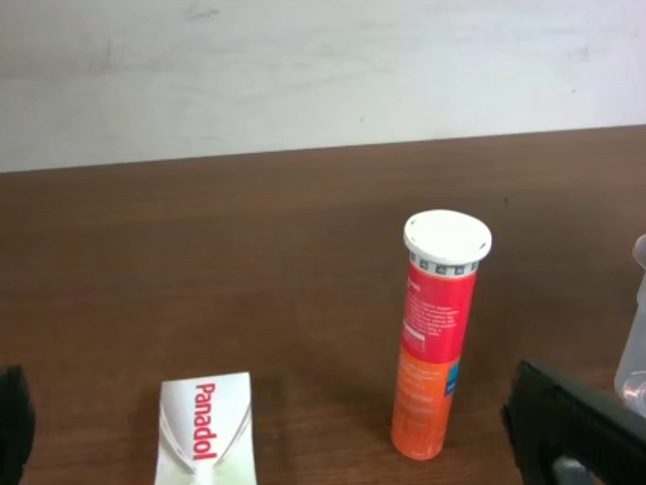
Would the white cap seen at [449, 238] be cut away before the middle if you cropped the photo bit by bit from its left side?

No.

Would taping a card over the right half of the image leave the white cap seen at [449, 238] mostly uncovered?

No.

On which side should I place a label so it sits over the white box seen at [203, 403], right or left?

Left.

